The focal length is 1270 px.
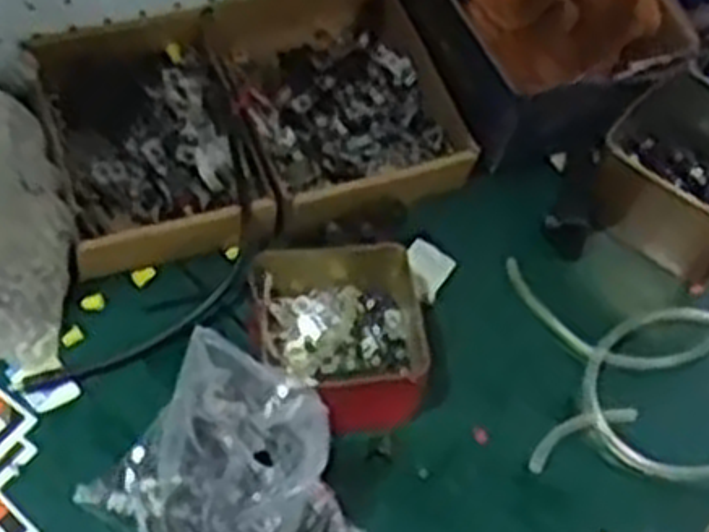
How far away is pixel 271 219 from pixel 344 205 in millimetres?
50

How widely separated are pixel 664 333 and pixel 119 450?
1.138 ft

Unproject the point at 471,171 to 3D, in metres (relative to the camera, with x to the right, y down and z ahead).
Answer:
(0.077, -0.063, 0.852)

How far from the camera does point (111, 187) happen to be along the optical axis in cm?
83.7

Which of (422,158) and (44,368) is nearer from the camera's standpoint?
(44,368)

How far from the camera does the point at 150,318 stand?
796 millimetres

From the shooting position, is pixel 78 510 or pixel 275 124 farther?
pixel 275 124

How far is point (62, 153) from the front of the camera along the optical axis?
2.673ft

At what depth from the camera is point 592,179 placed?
871mm

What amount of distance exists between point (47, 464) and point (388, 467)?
0.200 m

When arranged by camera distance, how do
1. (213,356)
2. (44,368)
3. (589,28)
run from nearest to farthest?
(213,356), (44,368), (589,28)

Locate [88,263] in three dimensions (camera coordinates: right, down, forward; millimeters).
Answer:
(-167, -2, 790)

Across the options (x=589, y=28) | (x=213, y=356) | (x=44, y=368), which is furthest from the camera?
(x=589, y=28)

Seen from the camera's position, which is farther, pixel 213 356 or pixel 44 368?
pixel 44 368

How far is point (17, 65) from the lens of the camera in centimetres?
83.9

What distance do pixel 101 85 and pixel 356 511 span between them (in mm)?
339

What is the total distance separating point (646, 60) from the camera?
0.824m

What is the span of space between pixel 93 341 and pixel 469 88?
0.969 feet

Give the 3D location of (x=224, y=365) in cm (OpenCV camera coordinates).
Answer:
(-7.1, 5.4, 68.9)

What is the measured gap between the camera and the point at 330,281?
0.787m

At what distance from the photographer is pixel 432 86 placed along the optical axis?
89.1 cm

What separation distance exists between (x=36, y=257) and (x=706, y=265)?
430 mm

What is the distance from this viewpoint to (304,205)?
2.678 feet
